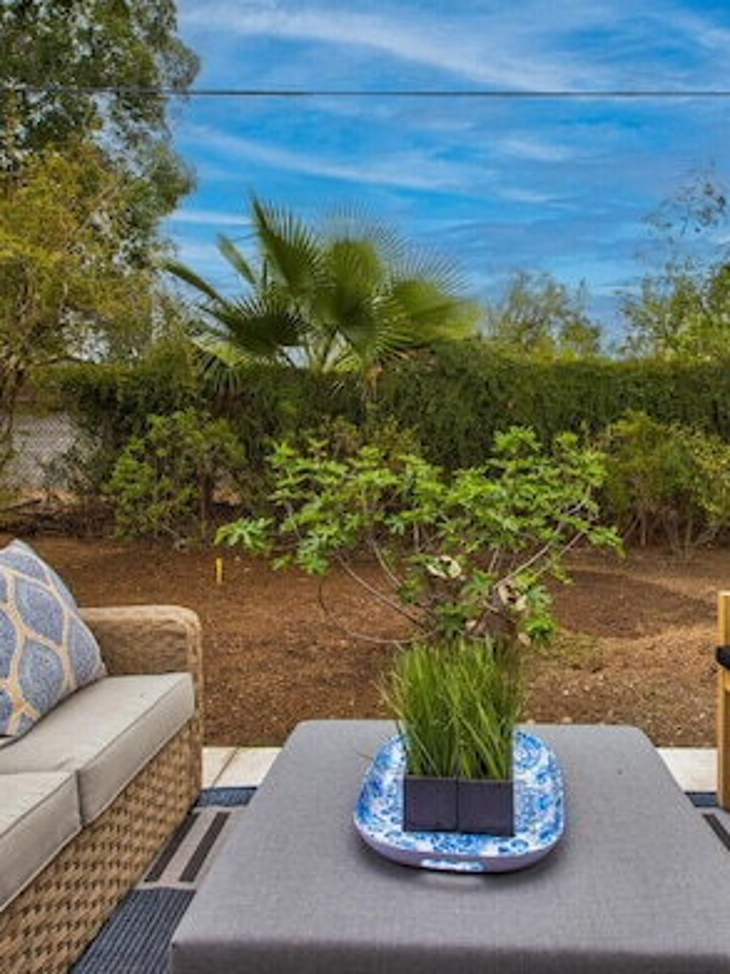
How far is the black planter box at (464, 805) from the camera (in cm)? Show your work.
Edge pixels: (402, 803), (514, 808)
Actual size ≈ 18.0 cm
Apparent size = √((514 − 402)² + (808 − 803)²) = 112 px
Focal length ≈ 800 px
Depth = focal length × actual size / apparent size = 800 × 18.0 / 112 = 128.6 cm
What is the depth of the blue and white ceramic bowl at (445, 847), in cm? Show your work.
Edge pixels: (354, 803), (565, 803)
Actual size ≈ 33.7 cm
Apparent size = 565 − 354 = 211 px
Depth = focal length × actual size / apparent size = 800 × 33.7 / 211 = 127.8 cm
